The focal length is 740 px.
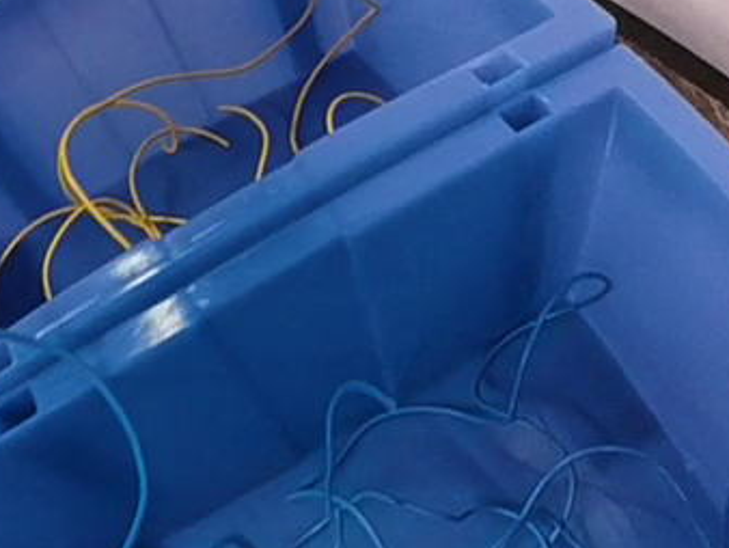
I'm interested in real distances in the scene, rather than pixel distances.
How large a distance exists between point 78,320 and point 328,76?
199mm

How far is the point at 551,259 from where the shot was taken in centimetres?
22.7

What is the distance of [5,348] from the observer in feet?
0.497

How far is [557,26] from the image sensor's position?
174 millimetres

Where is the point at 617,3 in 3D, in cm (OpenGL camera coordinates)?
(13.5, 14.2, -35.9)

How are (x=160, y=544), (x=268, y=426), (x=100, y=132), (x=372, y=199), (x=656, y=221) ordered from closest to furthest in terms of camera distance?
(x=372, y=199), (x=656, y=221), (x=268, y=426), (x=160, y=544), (x=100, y=132)

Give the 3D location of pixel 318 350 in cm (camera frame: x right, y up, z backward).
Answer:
(-1.2, -2.0, -19.2)

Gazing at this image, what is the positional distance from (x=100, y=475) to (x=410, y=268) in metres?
0.097

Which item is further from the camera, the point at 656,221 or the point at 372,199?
the point at 656,221

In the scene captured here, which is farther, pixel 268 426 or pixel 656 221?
pixel 268 426

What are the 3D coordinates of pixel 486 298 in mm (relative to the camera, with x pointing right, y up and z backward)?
(37, -7, -225)

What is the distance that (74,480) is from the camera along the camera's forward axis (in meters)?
0.174

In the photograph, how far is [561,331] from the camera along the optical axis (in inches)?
10.13

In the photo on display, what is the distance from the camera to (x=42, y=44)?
0.794 feet

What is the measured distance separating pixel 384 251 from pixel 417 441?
97 millimetres

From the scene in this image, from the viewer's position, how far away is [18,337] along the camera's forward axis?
0.151m

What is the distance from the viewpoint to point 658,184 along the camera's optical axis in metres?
0.175

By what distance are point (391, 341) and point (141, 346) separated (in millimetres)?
83

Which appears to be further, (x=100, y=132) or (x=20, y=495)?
(x=100, y=132)

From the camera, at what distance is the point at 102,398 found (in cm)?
15.3

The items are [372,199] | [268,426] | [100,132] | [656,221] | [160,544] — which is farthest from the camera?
[100,132]

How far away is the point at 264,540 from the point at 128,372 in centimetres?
10.9

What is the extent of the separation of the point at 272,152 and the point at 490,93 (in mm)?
154
